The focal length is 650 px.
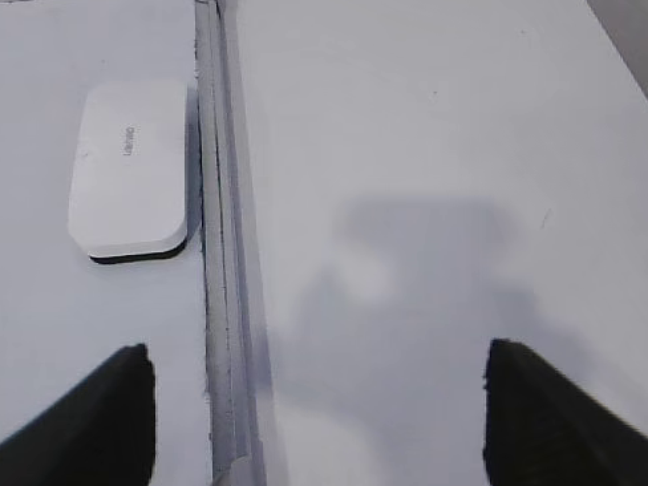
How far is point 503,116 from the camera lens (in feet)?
1.442

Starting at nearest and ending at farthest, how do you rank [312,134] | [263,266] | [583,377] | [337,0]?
[583,377] < [263,266] < [312,134] < [337,0]

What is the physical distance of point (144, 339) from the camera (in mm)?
331

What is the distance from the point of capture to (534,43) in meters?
0.486

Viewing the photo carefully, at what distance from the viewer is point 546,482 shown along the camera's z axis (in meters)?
0.093

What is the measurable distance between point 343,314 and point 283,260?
49 mm

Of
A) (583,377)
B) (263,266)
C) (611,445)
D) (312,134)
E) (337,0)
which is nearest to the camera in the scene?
(611,445)

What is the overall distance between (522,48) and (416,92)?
0.094 m

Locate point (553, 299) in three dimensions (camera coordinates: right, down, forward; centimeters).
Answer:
(12.4, 3.1, 35.3)

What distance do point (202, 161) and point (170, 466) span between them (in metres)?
0.189

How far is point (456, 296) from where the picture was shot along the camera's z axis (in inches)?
13.96

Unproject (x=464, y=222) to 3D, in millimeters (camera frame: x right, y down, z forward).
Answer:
(83, -12, 385)

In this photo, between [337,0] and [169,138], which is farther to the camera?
[337,0]

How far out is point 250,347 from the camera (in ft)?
1.109

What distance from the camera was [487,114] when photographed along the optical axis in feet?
1.446

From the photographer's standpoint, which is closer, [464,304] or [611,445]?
[611,445]

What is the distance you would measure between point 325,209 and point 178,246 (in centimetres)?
9.0

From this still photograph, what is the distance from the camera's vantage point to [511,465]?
0.106m

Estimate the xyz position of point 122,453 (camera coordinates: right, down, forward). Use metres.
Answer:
(-0.031, 0.033, 0.102)

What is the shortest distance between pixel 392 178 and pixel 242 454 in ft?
0.641

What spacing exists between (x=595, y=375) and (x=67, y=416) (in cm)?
29.3

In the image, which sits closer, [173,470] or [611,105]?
[173,470]

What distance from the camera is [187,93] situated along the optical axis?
406 millimetres
